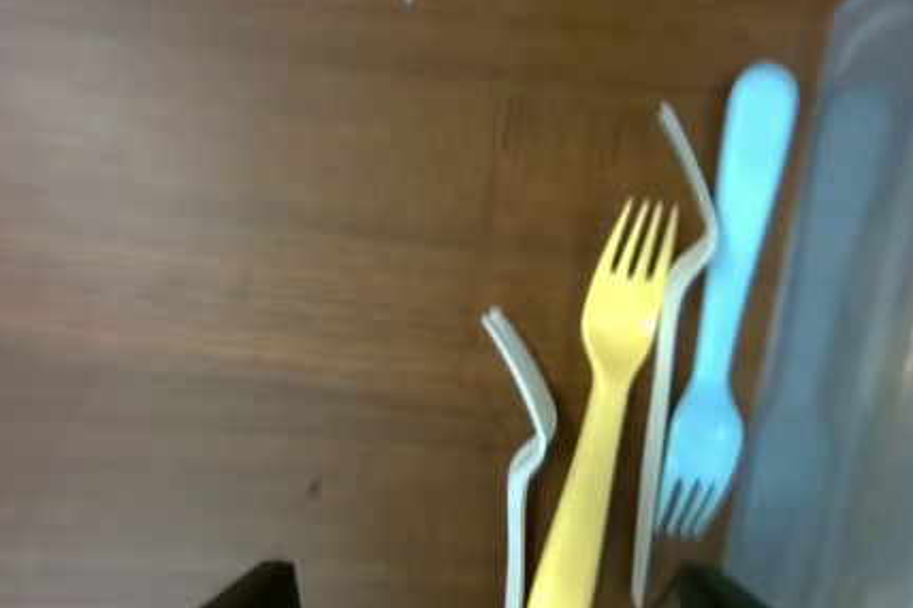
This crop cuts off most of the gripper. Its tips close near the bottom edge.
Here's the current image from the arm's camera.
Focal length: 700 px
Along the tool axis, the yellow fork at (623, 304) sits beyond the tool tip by 13.9 cm.
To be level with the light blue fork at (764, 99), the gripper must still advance 16.0 cm.
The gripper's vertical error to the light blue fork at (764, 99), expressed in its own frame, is 4.7 cm up.
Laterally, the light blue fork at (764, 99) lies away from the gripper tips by 8.6 cm to the right.
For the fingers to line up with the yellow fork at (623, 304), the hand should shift 4.3 cm to the right.
